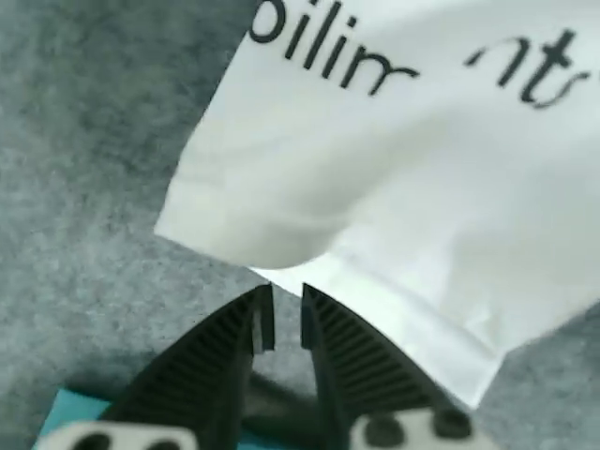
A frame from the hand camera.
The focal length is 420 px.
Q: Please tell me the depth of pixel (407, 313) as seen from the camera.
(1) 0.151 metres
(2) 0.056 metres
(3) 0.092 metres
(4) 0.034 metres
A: 1
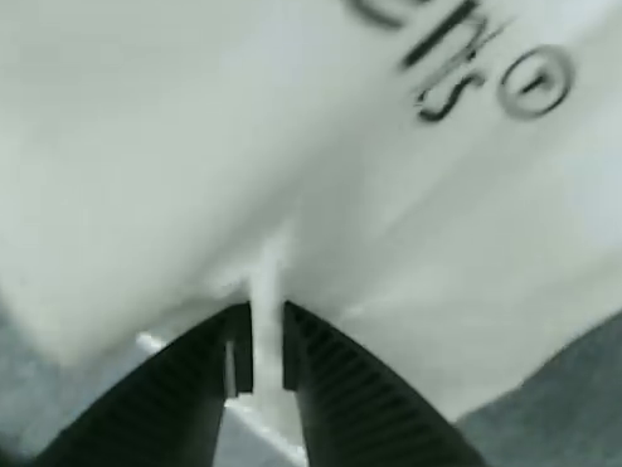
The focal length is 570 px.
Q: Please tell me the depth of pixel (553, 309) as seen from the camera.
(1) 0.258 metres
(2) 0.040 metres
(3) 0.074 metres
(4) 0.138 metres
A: 4
